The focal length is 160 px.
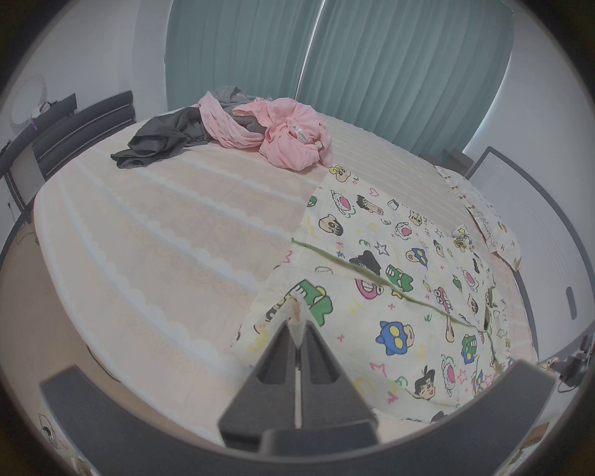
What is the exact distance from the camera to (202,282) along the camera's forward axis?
5.71 inches

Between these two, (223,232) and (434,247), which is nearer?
(223,232)

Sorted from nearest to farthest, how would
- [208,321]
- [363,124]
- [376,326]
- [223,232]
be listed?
[208,321]
[376,326]
[223,232]
[363,124]

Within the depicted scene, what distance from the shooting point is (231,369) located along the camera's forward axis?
0.104m

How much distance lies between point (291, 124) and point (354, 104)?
4.142 ft

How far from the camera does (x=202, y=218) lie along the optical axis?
195 millimetres

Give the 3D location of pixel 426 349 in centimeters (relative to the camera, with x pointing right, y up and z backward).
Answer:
(16.1, -13.7, -13.9)

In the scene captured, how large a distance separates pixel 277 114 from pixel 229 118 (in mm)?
111

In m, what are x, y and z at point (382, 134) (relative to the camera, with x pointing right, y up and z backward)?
(0.769, 0.923, -1.181)

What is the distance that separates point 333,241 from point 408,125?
1.604 m

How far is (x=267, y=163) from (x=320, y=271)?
0.849 ft

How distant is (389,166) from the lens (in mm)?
531

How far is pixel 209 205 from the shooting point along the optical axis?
0.213m

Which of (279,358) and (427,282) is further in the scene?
(427,282)

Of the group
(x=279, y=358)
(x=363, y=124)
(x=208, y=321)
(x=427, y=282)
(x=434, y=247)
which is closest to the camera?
(x=279, y=358)

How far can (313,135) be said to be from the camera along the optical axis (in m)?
0.314

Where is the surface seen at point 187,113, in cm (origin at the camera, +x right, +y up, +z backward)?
(-25.2, 28.9, -26.9)

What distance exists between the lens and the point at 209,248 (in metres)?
0.171

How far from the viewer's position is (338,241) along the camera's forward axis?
0.213 m

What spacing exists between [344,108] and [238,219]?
1.477 meters

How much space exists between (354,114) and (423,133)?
0.682 metres

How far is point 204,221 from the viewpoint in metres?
0.193

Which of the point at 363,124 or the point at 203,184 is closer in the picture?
the point at 203,184
